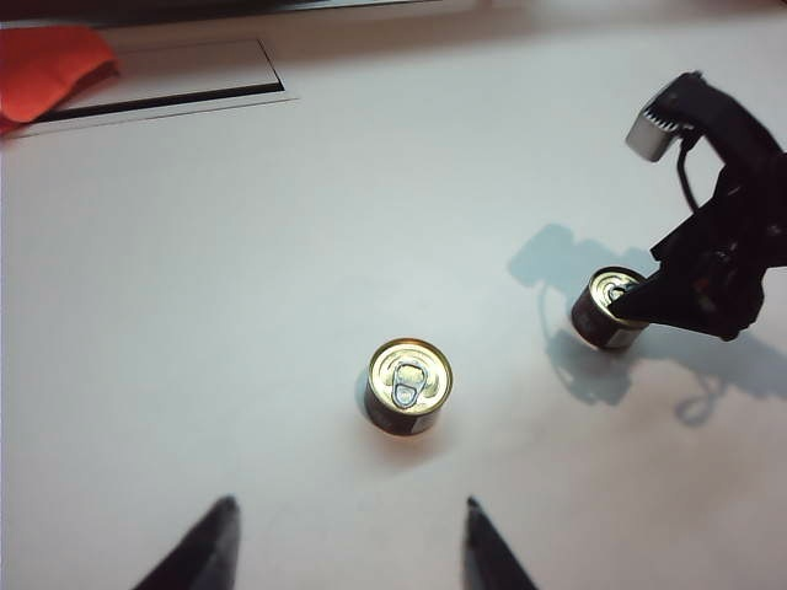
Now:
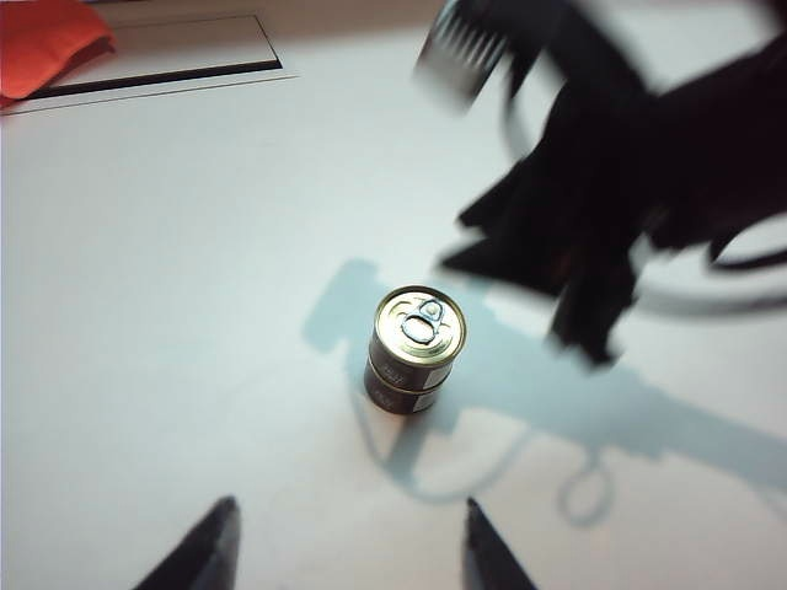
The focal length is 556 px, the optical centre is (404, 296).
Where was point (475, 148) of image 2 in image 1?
[474, 167]
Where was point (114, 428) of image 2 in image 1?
[115, 449]
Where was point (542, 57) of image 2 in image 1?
moved
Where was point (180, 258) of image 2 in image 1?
[182, 279]
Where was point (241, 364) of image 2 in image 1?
[241, 384]
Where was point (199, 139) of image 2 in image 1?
[202, 161]
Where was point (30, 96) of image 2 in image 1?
[36, 119]
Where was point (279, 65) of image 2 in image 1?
[281, 88]
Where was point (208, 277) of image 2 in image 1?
[209, 297]
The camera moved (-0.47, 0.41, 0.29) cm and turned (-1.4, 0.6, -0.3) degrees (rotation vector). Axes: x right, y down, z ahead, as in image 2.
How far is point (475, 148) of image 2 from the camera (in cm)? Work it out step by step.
Match in image 1: (474, 167)
Lens distortion: small
Without the rotation = (474, 167) rotated by (1.4, -0.6, 0.3) degrees = (469, 153)
Shift in x = 469 - 475 = -6 px, too small to triangulate
Depth ≈ 53.3 cm
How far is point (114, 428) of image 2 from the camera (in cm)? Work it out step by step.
Match in image 1: (115, 449)
Lens distortion: small
Without the rotation = (115, 449) rotated by (1.4, -0.6, 0.3) degrees = (109, 434)
Shift in y = 434 - 428 = 6 px, too small to triangulate
Depth ≈ 33.7 cm
